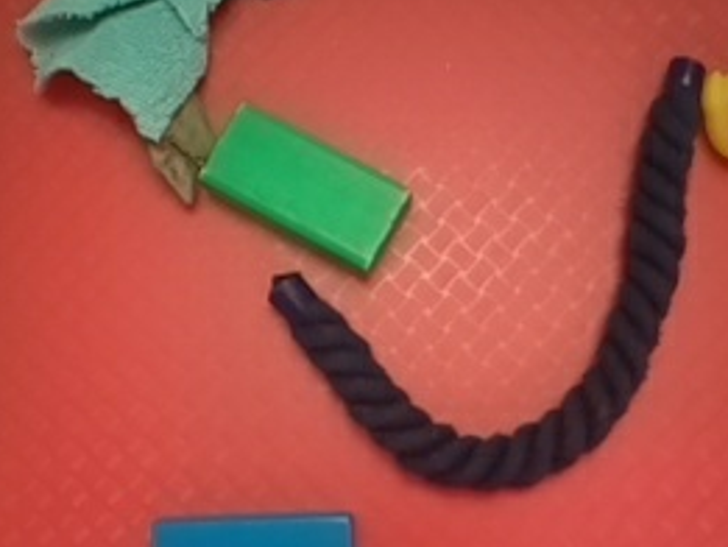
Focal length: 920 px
1. dist the green block at <305, 188> to the spot at pixel <165, 403>, in centimetres?
around 8.0 cm
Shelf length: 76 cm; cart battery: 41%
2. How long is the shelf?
The shelf is 76 cm long.
3. How far away from the viewer does the green block at <305, 188> sit, in centimetres?
around 29.3 cm
4. If I'm looking through this camera, how far away is the spot at pixel <174, 85>, in centimetres?
around 30.4 cm
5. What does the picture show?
A curved dark rope, a green block, a teal cloth and partly visible blue and yellow objects lie on a red textured surface.
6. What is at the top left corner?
A teal cloth
